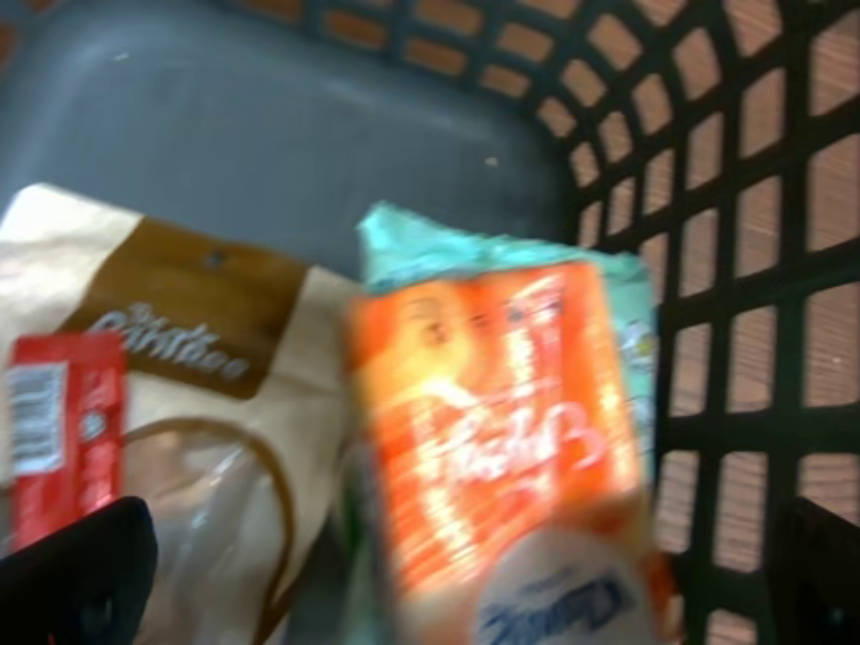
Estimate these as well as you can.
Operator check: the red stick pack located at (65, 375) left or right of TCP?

left

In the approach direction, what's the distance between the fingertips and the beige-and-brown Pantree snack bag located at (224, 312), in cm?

12.2 centimetres

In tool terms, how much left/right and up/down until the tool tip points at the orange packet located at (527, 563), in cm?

1.5 centimetres to the right, then 1.3 centimetres down

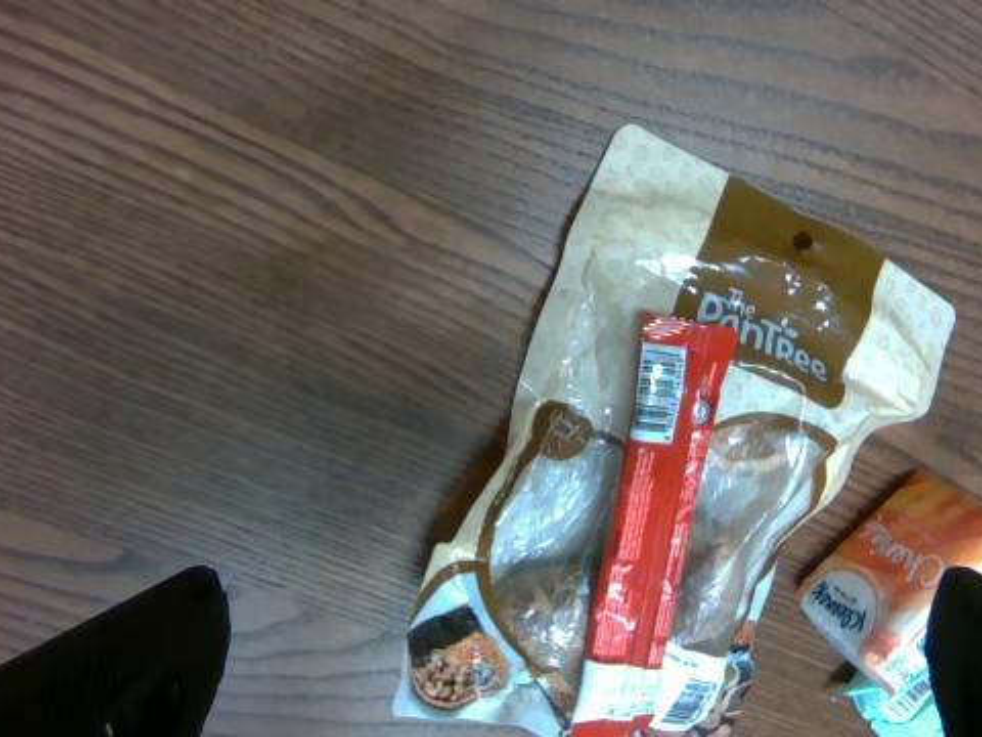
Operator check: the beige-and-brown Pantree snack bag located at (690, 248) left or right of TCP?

right

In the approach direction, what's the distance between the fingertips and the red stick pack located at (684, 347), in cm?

13.1 centimetres

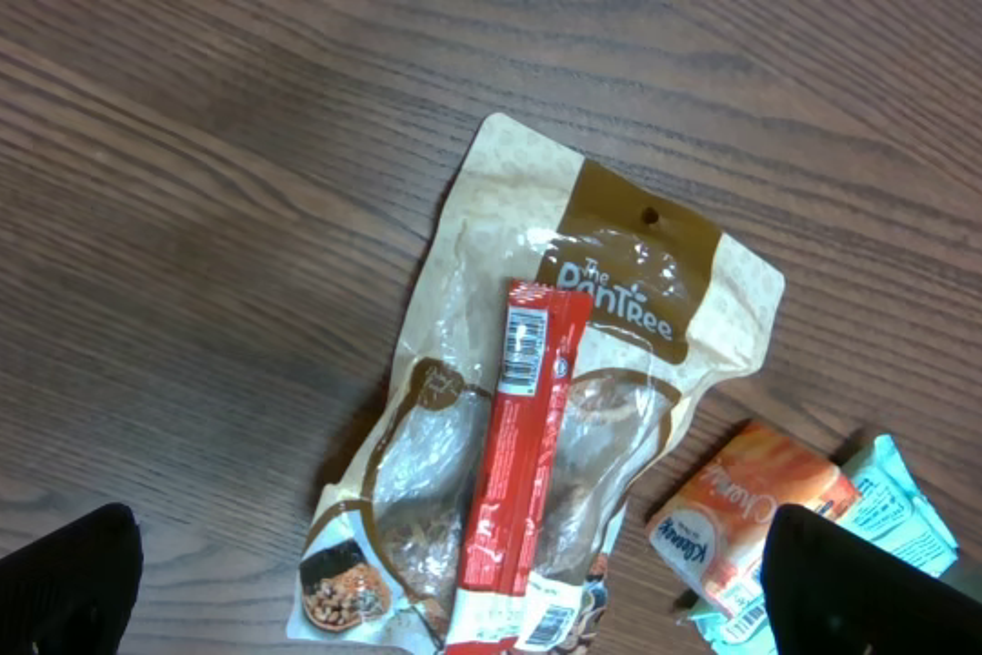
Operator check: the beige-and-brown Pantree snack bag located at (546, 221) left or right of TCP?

right

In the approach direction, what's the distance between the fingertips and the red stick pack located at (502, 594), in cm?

9.7 centimetres

